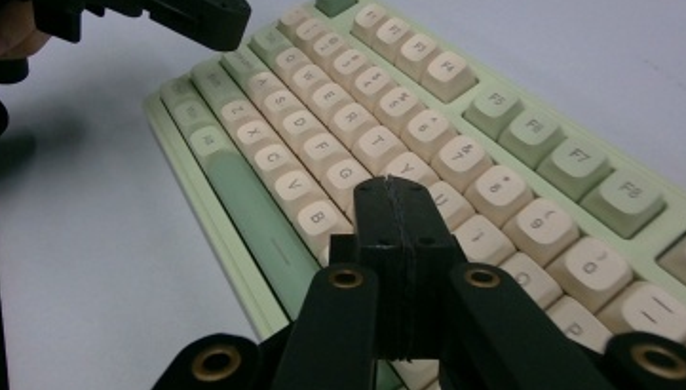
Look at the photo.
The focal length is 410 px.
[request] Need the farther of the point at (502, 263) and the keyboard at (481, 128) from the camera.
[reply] keyboard at (481, 128)
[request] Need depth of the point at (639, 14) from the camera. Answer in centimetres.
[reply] 23.2
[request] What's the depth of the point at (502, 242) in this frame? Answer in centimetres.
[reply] 13.3
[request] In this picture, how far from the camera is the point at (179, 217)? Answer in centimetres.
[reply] 20.1
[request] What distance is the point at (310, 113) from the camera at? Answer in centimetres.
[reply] 18.6
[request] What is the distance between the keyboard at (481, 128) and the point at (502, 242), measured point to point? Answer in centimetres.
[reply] 5.2
